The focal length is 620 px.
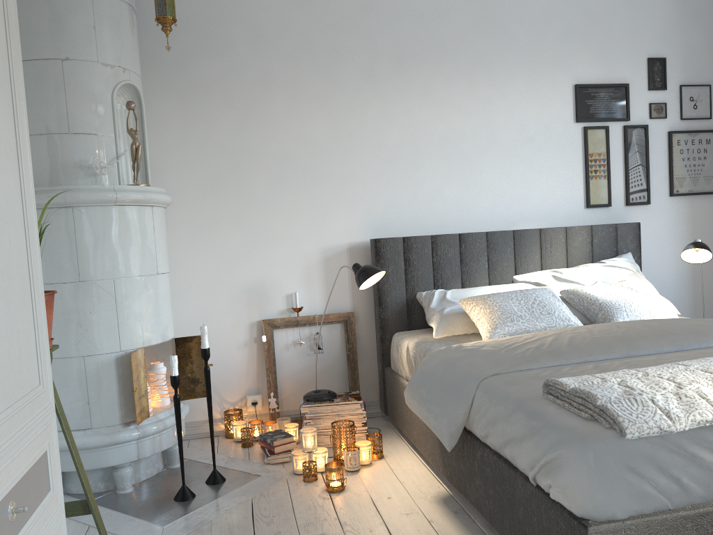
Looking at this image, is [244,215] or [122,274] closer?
[122,274]

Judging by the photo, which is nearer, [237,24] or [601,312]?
[601,312]

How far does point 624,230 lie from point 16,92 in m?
3.49

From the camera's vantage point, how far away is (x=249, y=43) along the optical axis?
342 centimetres

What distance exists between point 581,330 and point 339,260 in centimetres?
147

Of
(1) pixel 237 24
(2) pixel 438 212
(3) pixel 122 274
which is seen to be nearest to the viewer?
(3) pixel 122 274

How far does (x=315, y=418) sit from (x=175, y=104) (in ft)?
6.05

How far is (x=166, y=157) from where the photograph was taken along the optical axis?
3364 mm

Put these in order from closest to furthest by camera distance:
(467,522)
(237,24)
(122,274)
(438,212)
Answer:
1. (467,522)
2. (122,274)
3. (237,24)
4. (438,212)

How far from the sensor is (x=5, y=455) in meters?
0.89

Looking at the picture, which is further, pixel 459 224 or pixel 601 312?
pixel 459 224

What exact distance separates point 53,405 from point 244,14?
9.27 ft

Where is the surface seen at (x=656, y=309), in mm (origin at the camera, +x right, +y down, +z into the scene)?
(1514, 155, 3111)

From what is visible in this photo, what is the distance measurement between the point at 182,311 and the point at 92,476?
100 cm

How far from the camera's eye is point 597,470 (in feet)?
5.01

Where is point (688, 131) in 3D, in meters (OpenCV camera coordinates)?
(2.13, -0.95, 3.97)

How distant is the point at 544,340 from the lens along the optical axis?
2.50m

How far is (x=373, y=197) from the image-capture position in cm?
360

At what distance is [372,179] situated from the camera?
3596 millimetres

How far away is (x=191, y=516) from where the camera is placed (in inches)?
95.9

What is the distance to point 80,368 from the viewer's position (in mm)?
2606

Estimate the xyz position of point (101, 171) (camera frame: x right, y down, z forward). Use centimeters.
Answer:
(-110, -46, 266)

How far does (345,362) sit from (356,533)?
4.80ft
